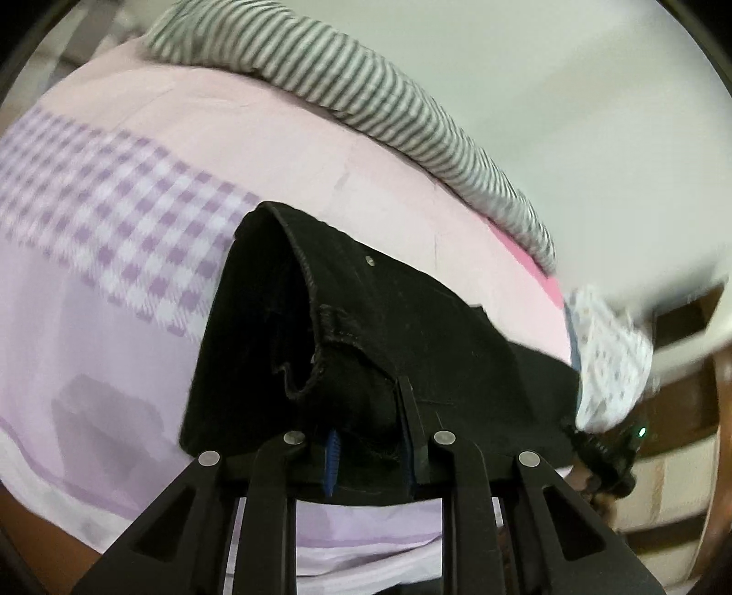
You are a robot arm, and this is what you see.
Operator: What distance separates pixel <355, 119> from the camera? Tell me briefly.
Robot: I'd say 29.8 cm.
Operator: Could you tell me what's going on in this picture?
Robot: A robot gripper is reaching toward a crumpled black garment lying on a pink and lilac bed cover, with a long rolled fabric piece along the far side.
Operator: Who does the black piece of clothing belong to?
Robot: I can't tell who owns it from the photo.
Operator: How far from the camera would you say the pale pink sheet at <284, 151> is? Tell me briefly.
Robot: Roughly 24.2 cm.
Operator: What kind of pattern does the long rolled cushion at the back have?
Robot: It has dark and light stripes.
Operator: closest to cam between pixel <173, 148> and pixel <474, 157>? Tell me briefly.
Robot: Pixel <173, 148> sits closer.
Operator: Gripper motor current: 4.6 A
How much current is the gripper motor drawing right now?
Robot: 4.6 A
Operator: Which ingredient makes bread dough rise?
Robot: Yeast
